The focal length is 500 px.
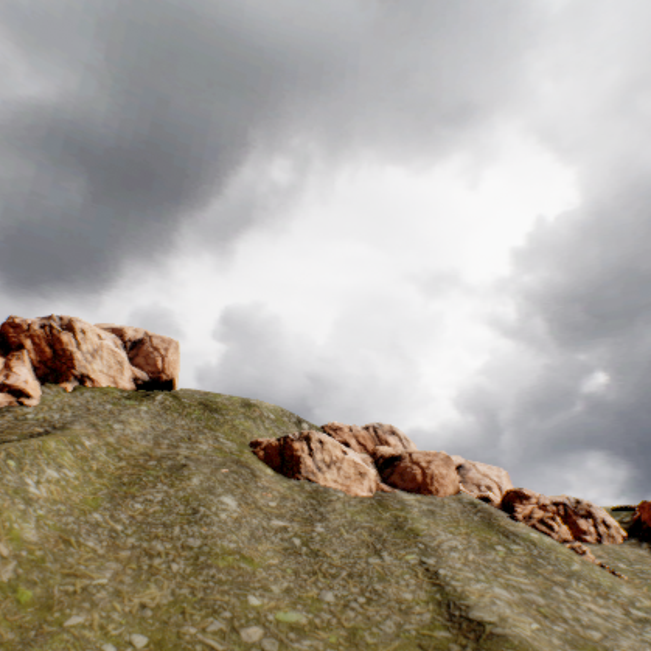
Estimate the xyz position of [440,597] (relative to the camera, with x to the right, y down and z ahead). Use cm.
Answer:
(715, 1712, 2985)

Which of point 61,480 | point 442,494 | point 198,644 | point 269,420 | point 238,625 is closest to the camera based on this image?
point 198,644

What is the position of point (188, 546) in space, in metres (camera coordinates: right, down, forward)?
(-9.60, 15.66, 33.63)

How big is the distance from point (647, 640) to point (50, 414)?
6027 centimetres

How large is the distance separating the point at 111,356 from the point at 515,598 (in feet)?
212

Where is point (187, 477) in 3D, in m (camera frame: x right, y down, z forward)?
(-13.23, 14.81, 46.28)

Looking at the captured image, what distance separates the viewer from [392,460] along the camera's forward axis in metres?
60.6

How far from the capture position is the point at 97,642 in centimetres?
2278

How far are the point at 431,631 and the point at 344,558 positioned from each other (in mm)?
10303

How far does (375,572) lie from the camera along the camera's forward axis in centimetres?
3352

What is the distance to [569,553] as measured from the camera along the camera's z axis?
41315 millimetres

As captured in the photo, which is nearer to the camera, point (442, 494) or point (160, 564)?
point (160, 564)

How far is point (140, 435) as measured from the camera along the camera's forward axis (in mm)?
57144

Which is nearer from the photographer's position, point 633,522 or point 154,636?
point 154,636

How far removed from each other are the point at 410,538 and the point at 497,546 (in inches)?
290

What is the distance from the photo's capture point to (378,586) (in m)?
31.5

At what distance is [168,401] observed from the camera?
70693 mm

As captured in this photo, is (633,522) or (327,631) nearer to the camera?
(327,631)

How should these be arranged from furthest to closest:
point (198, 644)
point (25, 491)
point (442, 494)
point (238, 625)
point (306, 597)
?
point (442, 494)
point (25, 491)
point (306, 597)
point (238, 625)
point (198, 644)

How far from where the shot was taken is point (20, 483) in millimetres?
33763

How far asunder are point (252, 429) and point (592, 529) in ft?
144

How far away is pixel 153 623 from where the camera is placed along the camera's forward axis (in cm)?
2510

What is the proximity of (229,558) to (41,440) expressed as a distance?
66.7ft
